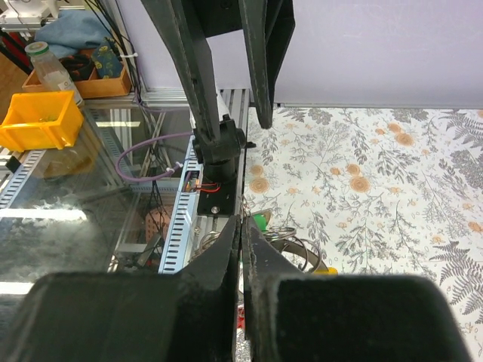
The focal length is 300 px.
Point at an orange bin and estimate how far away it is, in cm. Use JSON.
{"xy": [39, 112], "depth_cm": 71.0}
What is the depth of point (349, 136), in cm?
67.8
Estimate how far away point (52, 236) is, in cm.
54.5
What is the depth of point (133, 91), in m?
0.798
